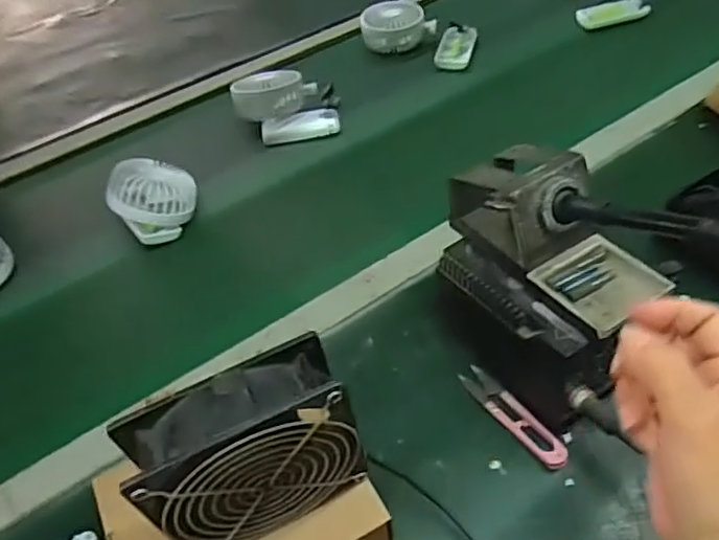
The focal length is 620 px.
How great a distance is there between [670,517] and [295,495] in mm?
204

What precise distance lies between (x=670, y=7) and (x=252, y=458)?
834mm

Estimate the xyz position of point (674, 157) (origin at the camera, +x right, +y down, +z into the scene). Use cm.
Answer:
(33.5, -12.0, 66.5)

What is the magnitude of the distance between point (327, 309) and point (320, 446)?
0.708ft

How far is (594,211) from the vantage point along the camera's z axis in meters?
0.41

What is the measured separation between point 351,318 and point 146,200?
0.802 ft

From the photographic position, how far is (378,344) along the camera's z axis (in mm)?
543

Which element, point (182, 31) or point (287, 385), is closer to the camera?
point (287, 385)

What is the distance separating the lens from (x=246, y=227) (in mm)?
692

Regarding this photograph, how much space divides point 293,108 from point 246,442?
0.54 meters

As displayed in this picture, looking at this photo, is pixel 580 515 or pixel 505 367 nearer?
pixel 580 515

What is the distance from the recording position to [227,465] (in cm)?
32.2

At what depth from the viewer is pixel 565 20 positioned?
87.8 centimetres

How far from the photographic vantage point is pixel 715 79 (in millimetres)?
701

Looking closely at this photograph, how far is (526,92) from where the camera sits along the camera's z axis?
2.726 feet

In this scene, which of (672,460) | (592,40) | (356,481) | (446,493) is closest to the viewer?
(672,460)

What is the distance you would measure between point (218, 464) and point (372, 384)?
0.21m

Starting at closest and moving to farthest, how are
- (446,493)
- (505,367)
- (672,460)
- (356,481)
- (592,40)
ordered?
(672,460)
(356,481)
(446,493)
(505,367)
(592,40)

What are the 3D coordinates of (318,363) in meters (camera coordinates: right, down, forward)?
(-0.023, 0.053, 0.352)

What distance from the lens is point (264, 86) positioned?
0.76 m

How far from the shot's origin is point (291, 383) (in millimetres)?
338

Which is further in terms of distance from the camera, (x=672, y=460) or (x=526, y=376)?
(x=526, y=376)

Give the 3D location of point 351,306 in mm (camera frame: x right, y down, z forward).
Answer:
(-7, 33, 567)
